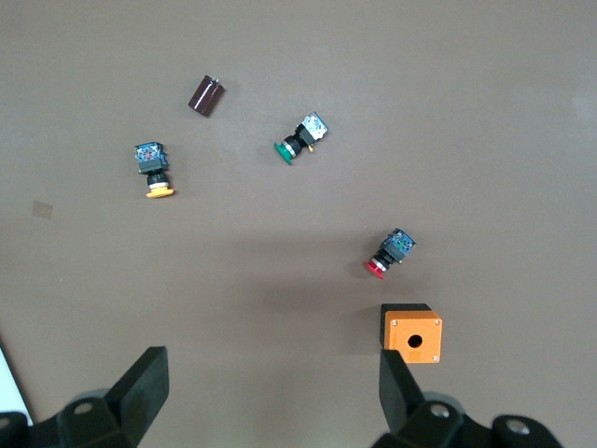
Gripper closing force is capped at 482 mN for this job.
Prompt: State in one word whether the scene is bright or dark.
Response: Bright

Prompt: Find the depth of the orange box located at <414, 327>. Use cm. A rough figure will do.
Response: 53

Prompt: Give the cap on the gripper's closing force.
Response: 482 mN

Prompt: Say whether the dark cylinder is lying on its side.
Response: Yes, it is.

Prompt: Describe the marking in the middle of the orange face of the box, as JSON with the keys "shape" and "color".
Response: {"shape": "circle", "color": "black"}

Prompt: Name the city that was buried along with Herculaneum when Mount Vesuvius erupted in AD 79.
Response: The city of Pompeii was buried along with Herculaneum.

